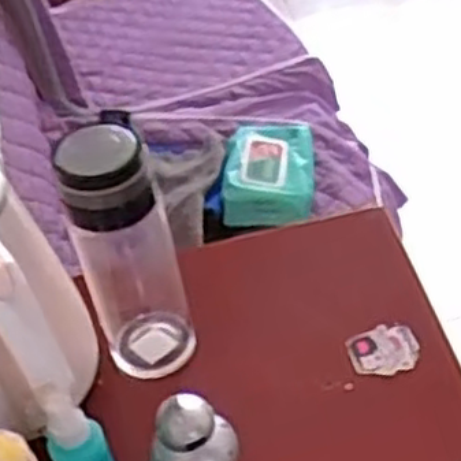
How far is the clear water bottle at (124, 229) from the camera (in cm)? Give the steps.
Edges: (85, 125), (167, 376)
True size: about 19.9 cm
Size in the image = sqrt((167 - 85)^2 + (376 - 125)^2) = 264 px
Focal length: about 920 px
Depth = focal length * true size / size in the image = 920 * 19.9 / 264 = 69.3 cm
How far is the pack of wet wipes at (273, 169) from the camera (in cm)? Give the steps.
Edges: (267, 125), (267, 226)
True size: about 14.3 cm
Size in the image = 226 - 125 = 101 px
Depth = focal length * true size / size in the image = 920 * 14.3 / 101 = 130.3 cm
